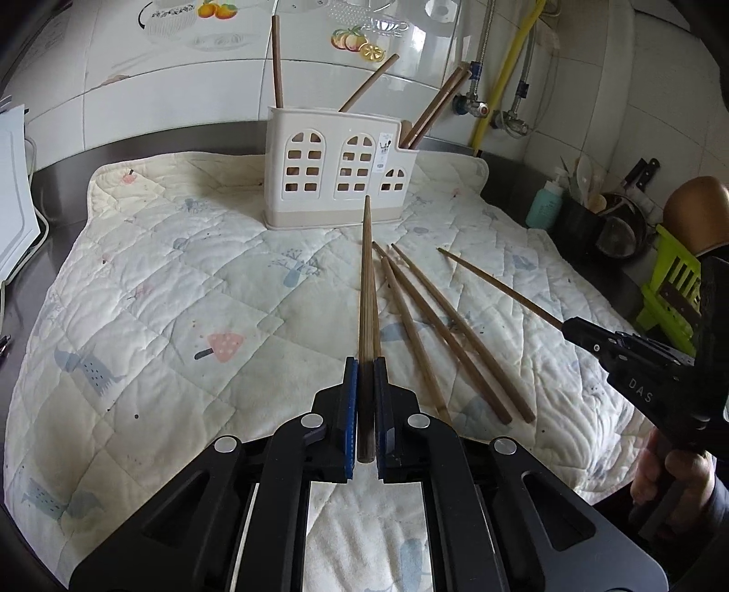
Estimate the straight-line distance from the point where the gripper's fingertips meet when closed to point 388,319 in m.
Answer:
0.104

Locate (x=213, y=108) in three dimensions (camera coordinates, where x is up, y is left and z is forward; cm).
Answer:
(29.3, 24.3, 32.0)

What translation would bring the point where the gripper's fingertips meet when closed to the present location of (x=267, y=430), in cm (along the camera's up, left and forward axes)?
(-4.4, 5.8, 1.1)

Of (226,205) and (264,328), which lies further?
(226,205)

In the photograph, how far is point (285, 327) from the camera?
0.205m

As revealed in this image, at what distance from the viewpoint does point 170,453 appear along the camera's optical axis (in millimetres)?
111

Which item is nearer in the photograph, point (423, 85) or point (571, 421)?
point (571, 421)

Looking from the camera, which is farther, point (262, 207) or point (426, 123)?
point (262, 207)

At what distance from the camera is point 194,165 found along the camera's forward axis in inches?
13.25

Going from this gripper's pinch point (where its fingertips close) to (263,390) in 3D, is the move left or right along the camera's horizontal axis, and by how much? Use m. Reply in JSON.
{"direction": "left", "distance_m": 0.066}

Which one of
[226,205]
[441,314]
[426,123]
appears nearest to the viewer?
[441,314]

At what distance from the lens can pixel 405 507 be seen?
11.9cm

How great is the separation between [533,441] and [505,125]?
2.053ft

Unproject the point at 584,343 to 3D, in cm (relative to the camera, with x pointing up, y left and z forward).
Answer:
(-3.7, -16.6, 16.6)

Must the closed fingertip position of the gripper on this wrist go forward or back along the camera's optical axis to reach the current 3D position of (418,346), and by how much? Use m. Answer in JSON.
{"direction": "forward", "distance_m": 0.079}

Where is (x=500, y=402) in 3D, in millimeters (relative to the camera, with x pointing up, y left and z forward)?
(-78, -95, 176)

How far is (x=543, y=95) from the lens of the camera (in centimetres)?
49.3

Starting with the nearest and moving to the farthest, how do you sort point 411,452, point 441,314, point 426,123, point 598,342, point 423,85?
point 411,452 < point 598,342 < point 441,314 < point 426,123 < point 423,85

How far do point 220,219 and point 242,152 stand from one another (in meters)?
0.141

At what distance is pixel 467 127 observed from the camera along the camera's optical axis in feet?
1.678

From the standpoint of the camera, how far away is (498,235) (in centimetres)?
43.2

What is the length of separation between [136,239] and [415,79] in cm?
52.2

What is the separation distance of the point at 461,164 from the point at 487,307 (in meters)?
0.393

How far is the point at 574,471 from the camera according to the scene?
0.134m

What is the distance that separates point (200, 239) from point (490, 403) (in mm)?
324

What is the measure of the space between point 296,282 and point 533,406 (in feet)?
0.749

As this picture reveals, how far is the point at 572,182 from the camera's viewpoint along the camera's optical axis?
455mm
